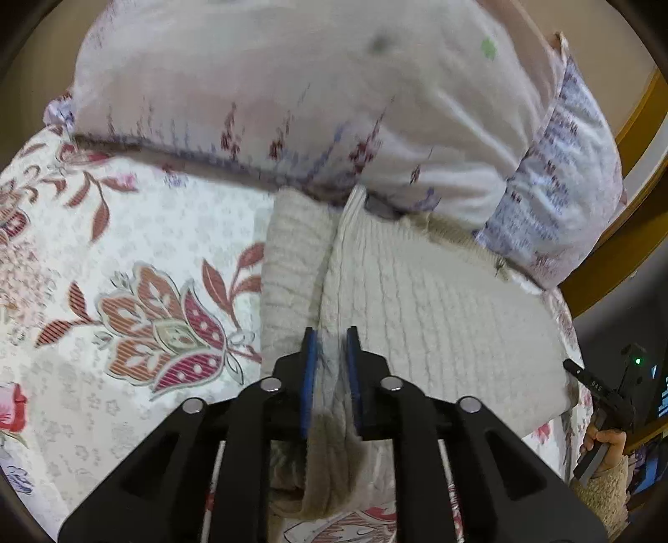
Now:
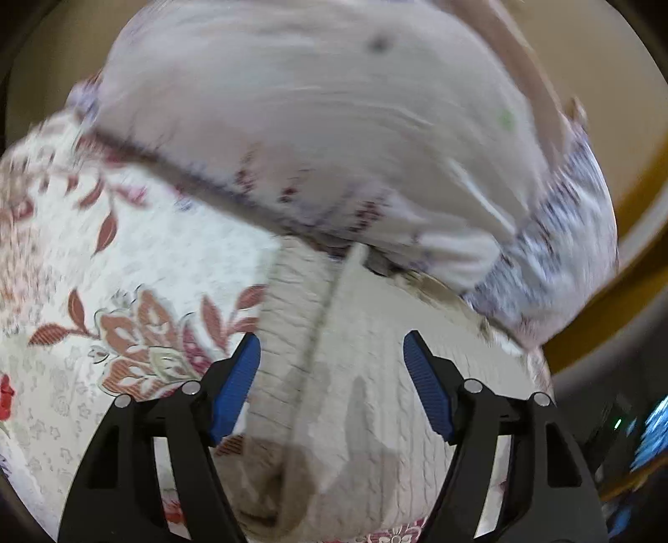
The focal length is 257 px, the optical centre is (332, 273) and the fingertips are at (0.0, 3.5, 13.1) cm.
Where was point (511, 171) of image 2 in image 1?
[502, 100]
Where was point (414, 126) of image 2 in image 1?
[393, 59]
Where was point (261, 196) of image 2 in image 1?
[249, 156]
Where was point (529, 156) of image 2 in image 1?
[517, 83]
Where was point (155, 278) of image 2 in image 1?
[151, 254]
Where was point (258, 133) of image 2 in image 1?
[234, 94]
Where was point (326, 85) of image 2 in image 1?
[296, 36]
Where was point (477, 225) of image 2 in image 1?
[477, 158]
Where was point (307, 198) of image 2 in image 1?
[295, 149]
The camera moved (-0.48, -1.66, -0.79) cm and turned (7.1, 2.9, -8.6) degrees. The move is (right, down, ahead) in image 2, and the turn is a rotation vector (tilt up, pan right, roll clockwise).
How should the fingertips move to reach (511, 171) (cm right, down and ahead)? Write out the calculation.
Same point in image 1: (502, 100)
Lens distortion: too large to triangulate
Estimated depth ≈ 19.3 cm
Right of the camera ≈ 17.6 cm
Down from the camera ≈ -10.0 cm
From the fingertips = (right, down, depth) - fingertips = (17.6, -10.0, 19.3) - (0.0, 3.5, 13.1) = (17.6, -13.5, 6.2) cm
Between the fingers? no
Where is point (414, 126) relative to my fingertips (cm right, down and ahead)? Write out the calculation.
Same point in image 1: (393, 59)
Lens distortion: too large to triangulate
Estimated depth ≈ 15.2 cm
Right of the camera ≈ 5.7 cm
Down from the camera ≈ -10.2 cm
From the fingertips = (right, down, depth) - fingertips = (5.7, -10.2, 15.2) - (0.0, 3.5, 13.1) = (5.7, -13.7, 2.1) cm
Between the fingers? no
